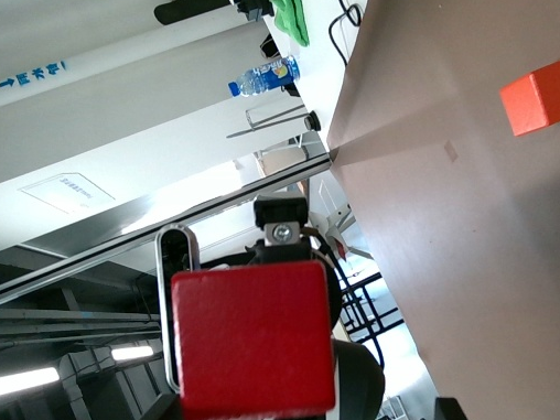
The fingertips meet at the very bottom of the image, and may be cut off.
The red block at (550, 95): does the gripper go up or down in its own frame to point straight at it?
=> Up
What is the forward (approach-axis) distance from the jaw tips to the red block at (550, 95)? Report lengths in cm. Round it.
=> About 22 centimeters
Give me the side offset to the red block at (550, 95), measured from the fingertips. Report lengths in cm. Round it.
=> Right: 19 centimeters
